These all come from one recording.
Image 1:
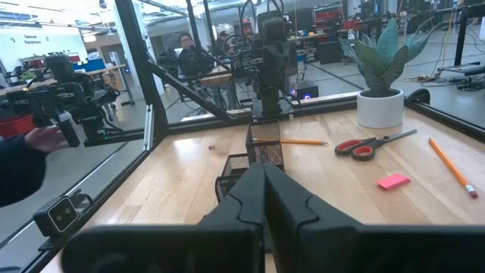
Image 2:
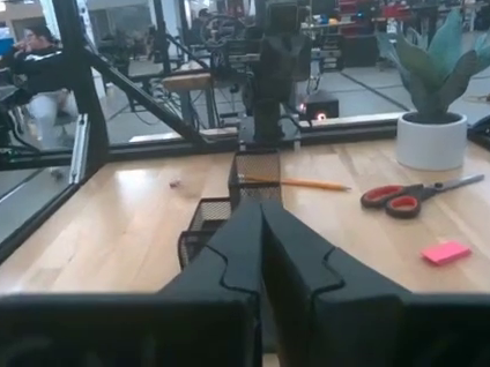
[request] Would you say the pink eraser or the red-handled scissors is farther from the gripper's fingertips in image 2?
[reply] The red-handled scissors
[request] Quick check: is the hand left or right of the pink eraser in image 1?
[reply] Left
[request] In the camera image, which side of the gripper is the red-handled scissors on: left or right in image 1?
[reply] Right
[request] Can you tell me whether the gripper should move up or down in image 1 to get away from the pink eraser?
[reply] Up
